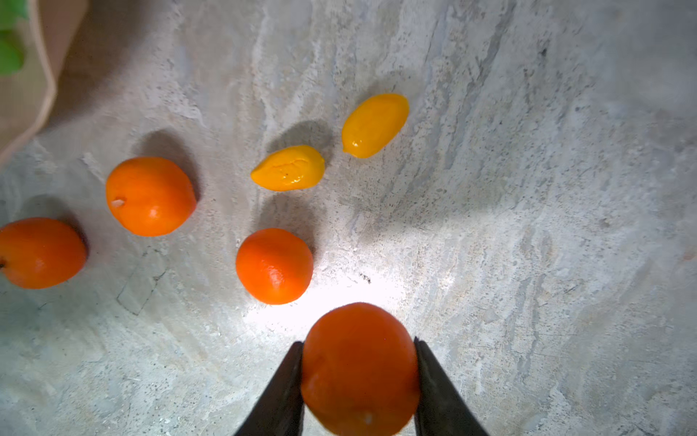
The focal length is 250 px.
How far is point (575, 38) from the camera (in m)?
0.122
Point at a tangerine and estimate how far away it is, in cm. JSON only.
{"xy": [359, 386], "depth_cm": 7.0}
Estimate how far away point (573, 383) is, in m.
0.162
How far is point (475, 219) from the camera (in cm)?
14.5
